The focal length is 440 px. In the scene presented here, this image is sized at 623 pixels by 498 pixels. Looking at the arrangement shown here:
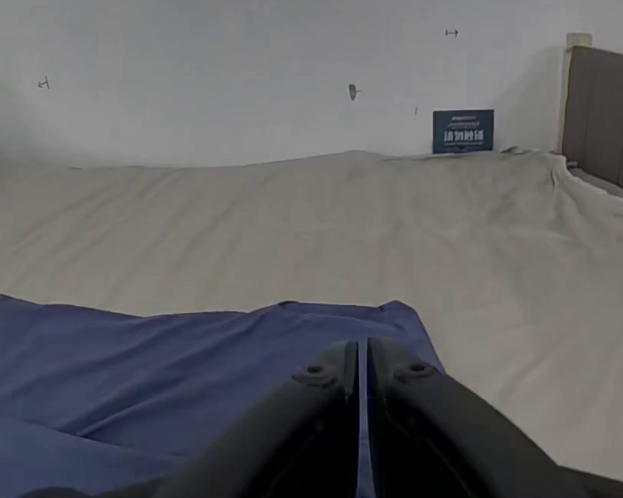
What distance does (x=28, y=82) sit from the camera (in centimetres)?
118.0

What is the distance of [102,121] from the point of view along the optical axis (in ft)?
4.005

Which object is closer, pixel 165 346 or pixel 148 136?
pixel 165 346

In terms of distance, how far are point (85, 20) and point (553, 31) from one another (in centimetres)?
136.6

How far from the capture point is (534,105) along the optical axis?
1083 mm

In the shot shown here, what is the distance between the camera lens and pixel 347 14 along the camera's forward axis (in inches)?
39.89

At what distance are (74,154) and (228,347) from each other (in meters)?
1.089

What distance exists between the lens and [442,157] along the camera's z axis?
1104mm

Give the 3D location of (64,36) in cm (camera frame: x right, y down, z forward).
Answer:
(-78.0, -59.5, 109.7)

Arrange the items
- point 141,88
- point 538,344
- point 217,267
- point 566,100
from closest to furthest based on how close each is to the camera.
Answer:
1. point 538,344
2. point 217,267
3. point 566,100
4. point 141,88

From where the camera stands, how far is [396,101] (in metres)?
1.119

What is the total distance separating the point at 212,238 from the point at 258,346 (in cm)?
32.7

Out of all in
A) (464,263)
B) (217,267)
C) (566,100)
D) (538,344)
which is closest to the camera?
(538,344)

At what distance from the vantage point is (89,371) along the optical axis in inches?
19.87

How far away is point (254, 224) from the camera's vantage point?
2.767 ft

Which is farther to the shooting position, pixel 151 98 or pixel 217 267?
pixel 151 98

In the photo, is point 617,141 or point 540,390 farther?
point 617,141

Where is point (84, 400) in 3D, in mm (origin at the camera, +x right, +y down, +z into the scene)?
(-267, 188, 466)

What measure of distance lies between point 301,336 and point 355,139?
0.782 metres

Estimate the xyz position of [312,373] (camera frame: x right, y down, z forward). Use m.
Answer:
(0.000, 0.028, 0.097)

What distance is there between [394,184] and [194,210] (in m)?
0.444

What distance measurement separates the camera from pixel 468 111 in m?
1.112

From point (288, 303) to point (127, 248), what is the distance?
0.374 m
